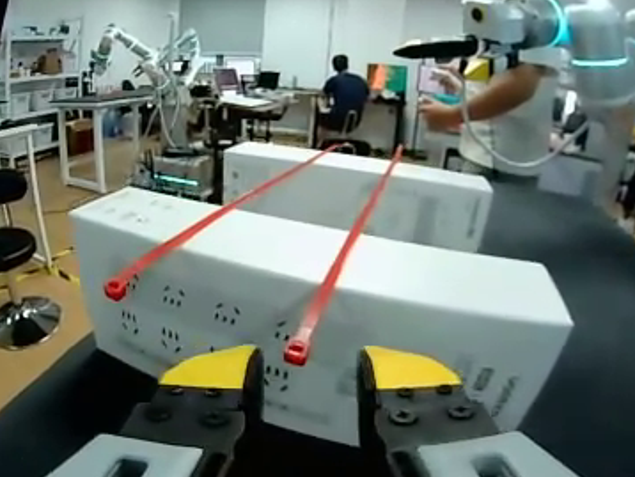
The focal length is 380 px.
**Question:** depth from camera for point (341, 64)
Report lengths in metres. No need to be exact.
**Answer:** 3.76 metres.

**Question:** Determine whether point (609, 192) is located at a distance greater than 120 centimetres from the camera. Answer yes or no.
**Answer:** Yes.

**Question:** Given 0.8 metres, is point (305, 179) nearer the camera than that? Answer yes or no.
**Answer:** Yes.

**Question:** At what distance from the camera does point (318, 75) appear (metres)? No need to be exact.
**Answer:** 5.09 metres.

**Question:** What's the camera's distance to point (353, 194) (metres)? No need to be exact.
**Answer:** 0.37 metres.

